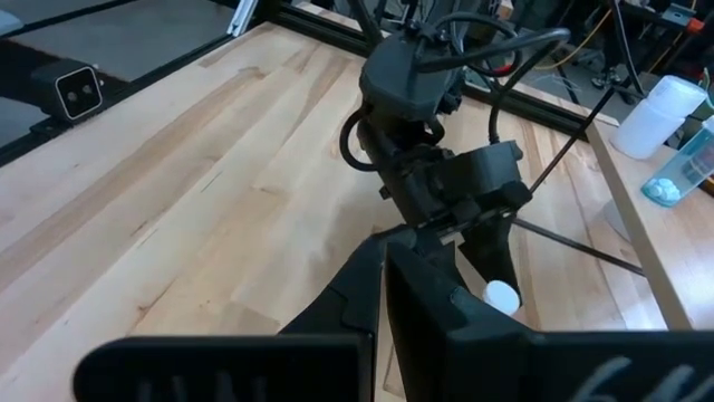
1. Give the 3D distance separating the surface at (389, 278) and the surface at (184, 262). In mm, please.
about 249 mm
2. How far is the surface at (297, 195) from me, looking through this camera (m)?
about 0.381 m
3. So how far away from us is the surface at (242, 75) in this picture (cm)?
about 52.9 cm
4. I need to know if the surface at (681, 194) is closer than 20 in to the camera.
yes
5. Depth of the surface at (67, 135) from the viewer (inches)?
about 14.1 in
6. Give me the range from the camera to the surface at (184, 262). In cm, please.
about 29.3 cm
